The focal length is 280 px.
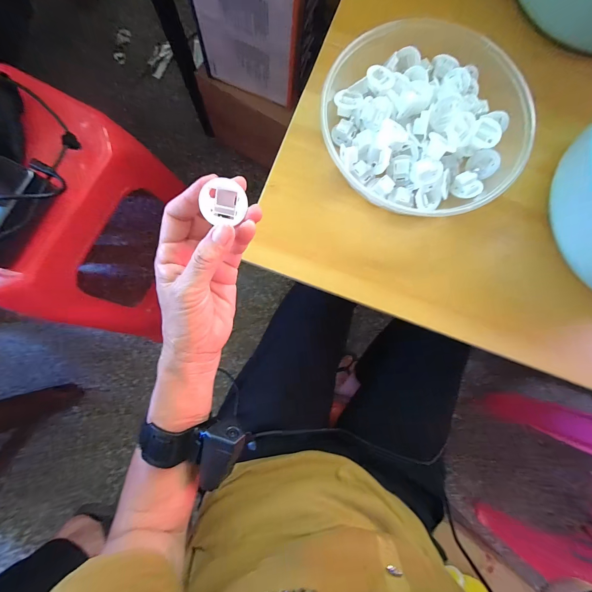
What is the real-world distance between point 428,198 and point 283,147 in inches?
7.11

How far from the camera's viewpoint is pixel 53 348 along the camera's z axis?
0.79m

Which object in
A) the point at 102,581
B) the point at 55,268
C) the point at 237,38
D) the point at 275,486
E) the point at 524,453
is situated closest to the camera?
the point at 102,581

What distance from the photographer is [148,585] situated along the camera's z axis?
0.18 meters

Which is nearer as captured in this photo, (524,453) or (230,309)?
(230,309)

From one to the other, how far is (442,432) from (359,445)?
0.14 m

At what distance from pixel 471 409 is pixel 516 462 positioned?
186 mm

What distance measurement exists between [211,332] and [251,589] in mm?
177

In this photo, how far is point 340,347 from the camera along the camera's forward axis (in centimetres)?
46.7

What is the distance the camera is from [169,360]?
23.7 centimetres

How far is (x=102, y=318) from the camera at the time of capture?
1.803ft

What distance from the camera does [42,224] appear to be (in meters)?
0.37

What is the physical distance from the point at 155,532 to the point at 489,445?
38.82 inches

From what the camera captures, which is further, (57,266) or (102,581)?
(57,266)

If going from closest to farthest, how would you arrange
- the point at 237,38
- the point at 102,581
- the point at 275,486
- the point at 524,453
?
the point at 102,581 → the point at 275,486 → the point at 237,38 → the point at 524,453

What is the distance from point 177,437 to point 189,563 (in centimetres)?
19.0

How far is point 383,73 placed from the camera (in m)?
0.32

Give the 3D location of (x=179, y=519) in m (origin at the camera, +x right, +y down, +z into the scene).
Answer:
(-0.115, 0.220, 0.272)

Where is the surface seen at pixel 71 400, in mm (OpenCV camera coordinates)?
(-604, 282, 742)

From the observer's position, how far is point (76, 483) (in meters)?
0.76

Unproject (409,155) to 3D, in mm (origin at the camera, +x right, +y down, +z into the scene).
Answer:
(130, -160, 314)

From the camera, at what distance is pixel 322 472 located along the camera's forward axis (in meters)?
0.35

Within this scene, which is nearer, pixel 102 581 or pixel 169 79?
pixel 102 581
